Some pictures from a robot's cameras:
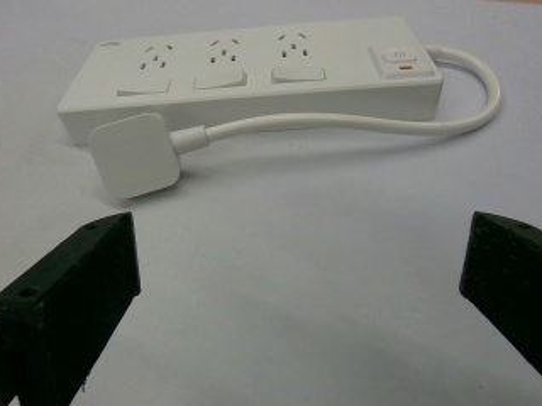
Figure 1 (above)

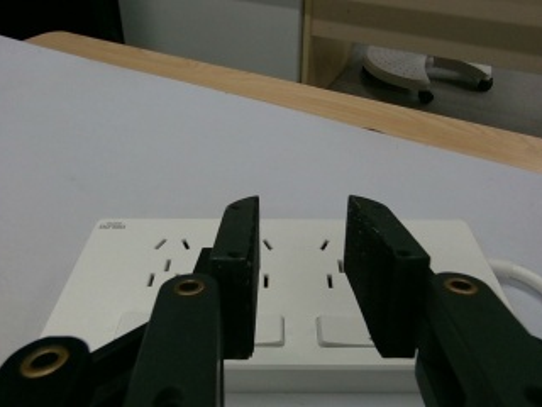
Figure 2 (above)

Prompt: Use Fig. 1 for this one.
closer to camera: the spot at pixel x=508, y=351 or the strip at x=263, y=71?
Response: The spot at pixel x=508, y=351, I think.

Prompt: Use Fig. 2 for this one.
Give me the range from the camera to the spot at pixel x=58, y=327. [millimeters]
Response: That's 162 millimeters.

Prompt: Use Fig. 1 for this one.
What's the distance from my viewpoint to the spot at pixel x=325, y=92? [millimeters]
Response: Its depth is about 196 millimeters.

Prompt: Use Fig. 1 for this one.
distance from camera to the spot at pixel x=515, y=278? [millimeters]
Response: Around 80 millimeters.

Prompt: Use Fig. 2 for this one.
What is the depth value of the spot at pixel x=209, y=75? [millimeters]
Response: It's roughly 454 millimeters from the lens.

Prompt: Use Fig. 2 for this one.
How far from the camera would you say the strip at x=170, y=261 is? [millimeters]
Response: I'd estimate 189 millimeters.

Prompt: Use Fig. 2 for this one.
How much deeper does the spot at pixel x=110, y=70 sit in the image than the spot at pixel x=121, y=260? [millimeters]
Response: Around 234 millimeters, I think.

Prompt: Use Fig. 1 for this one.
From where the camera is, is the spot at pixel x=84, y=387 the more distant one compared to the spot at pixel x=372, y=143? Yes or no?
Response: No.

